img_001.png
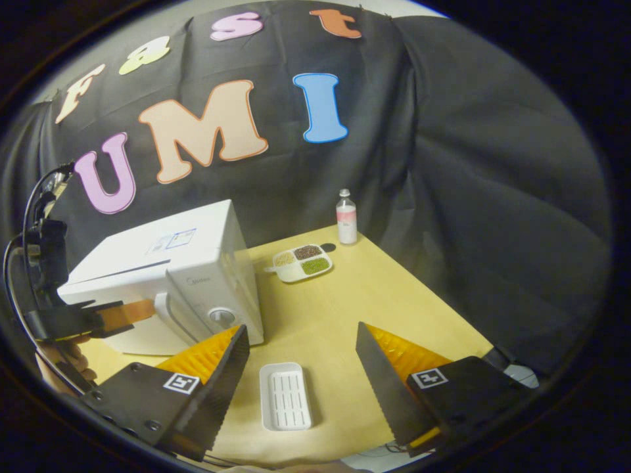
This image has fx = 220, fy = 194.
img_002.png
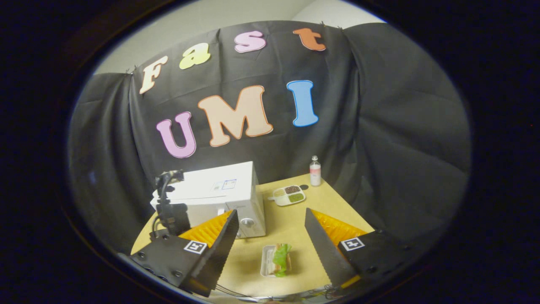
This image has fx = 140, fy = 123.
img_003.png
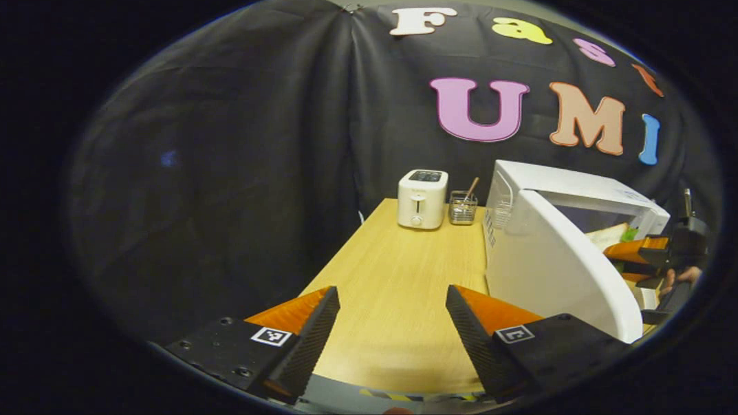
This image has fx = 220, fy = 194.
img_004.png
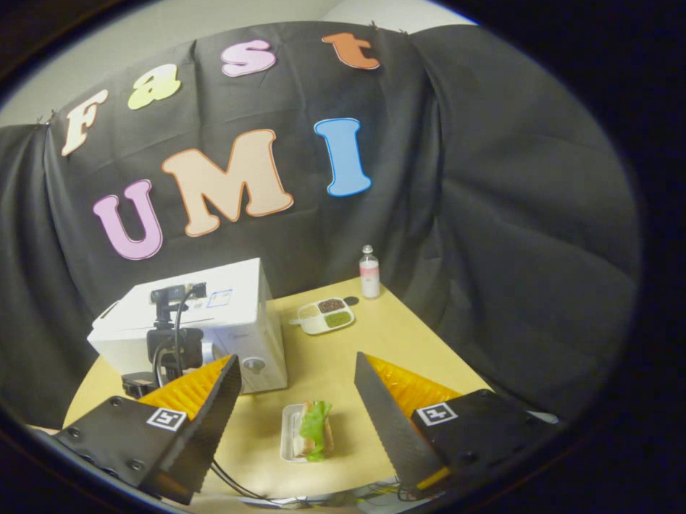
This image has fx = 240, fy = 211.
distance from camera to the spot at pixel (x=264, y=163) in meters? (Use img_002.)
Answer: 0.809 meters
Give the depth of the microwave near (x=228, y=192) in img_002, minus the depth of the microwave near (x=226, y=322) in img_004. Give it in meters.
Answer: 0.072 meters
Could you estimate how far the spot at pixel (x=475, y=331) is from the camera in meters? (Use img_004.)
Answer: 0.898 meters
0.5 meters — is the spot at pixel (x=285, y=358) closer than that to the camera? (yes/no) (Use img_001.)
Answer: yes
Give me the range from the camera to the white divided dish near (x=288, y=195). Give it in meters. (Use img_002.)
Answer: 0.672 meters
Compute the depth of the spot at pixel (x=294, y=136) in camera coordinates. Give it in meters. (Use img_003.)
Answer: 0.584 meters
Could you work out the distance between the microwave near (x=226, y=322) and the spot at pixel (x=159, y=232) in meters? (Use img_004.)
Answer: 0.533 meters
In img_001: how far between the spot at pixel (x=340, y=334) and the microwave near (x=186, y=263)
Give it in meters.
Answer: 0.313 meters
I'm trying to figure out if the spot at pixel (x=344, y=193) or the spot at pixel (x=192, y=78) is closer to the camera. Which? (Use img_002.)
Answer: the spot at pixel (x=192, y=78)
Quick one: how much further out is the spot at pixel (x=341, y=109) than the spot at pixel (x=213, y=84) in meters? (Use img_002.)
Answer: 0.127 meters
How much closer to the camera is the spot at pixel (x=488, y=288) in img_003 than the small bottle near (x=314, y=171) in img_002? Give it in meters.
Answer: 0.336 meters
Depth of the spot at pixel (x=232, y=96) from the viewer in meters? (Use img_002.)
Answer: 0.637 meters
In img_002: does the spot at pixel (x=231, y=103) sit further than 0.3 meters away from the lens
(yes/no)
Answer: yes
